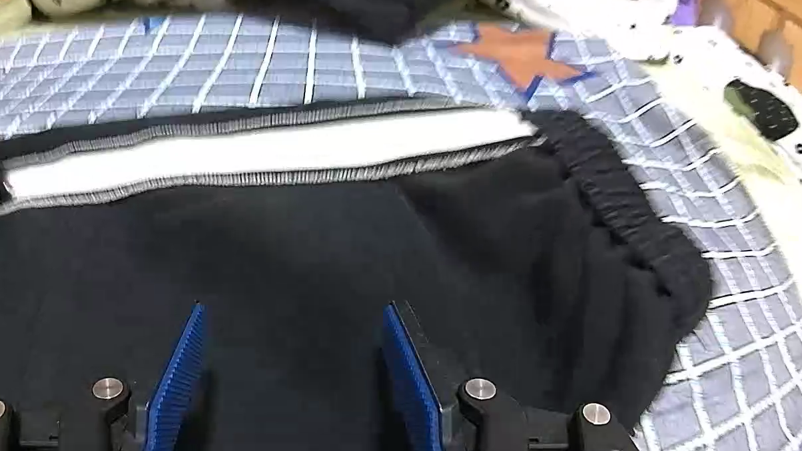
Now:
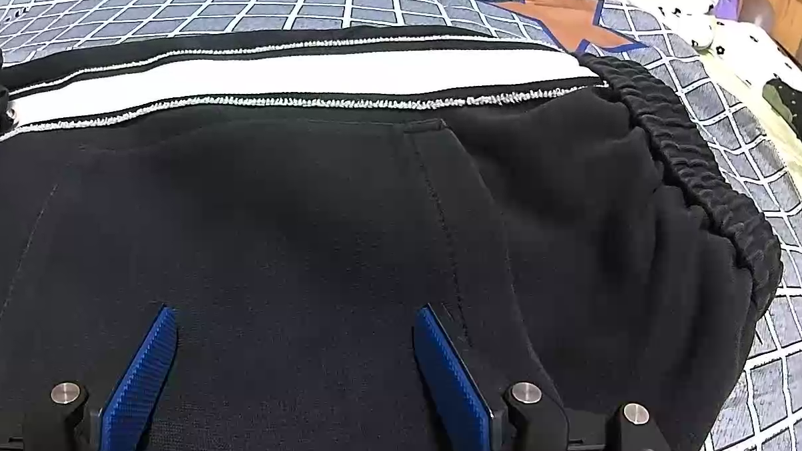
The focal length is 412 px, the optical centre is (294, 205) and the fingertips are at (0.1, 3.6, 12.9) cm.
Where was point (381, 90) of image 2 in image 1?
[341, 164]
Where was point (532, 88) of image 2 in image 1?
[474, 151]
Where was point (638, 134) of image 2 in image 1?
[570, 184]
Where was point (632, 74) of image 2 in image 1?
[567, 127]
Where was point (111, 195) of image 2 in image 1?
[113, 269]
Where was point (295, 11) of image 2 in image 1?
[261, 76]
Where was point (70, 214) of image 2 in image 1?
[76, 284]
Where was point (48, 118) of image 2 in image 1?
[47, 194]
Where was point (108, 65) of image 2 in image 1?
[96, 142]
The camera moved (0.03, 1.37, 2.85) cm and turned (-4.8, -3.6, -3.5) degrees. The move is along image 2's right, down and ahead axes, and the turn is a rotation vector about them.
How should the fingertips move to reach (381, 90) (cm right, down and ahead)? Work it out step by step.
In image 1: (341, 164)
Lens distortion: too large to triangulate
Depth ~ 17.0 cm
Right of the camera ~ 3.8 cm
Down from the camera ~ -4.9 cm
From the fingertips = (right, down, depth) - fingertips = (3.8, -4.9, 17.0) - (0.1, 3.6, 12.9) = (3.7, -8.5, 4.1) cm
Between the fingers? no
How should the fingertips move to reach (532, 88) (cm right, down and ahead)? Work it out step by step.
In image 1: (474, 151)
Lens distortion: too large to triangulate
Depth ~ 15.1 cm
Right of the camera ~ 10.3 cm
Down from the camera ~ -5.0 cm
From the fingertips = (right, down, depth) - fingertips = (10.3, -5.0, 15.1) - (0.1, 3.6, 12.9) = (10.2, -8.6, 2.2) cm
Between the fingers? no
